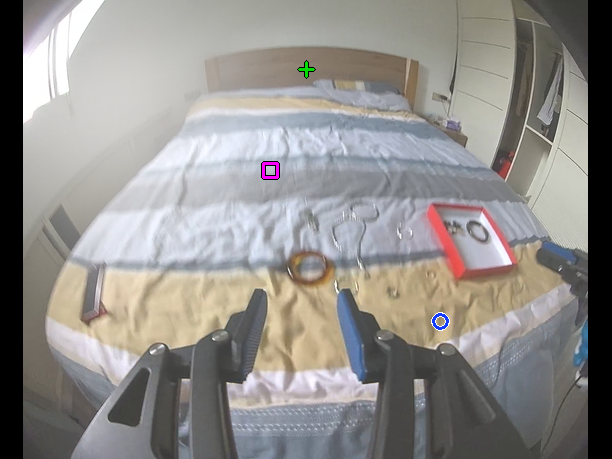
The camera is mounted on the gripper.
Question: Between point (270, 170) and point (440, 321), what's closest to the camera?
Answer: Point (440, 321)

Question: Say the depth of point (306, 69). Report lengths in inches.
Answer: 54.7in

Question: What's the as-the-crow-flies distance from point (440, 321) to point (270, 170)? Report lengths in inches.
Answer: 23.1in

